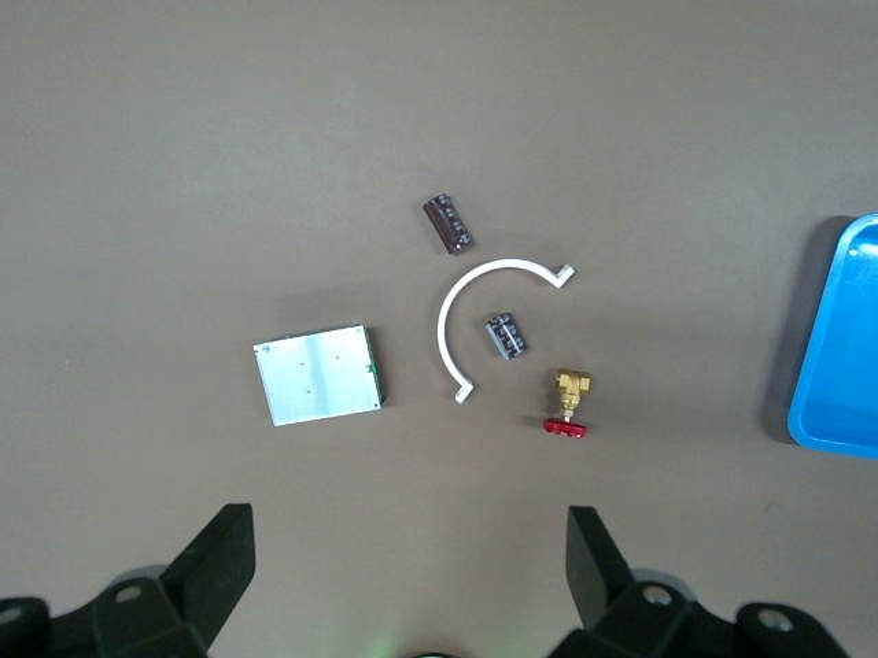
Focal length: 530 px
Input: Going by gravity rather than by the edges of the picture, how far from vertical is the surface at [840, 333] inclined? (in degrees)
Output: approx. 90 deg
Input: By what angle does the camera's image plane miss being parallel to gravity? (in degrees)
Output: approx. 80 deg
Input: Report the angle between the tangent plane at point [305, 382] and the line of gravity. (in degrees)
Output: approx. 90 deg
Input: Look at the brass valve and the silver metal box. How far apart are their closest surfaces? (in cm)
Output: approx. 20.3 centimetres
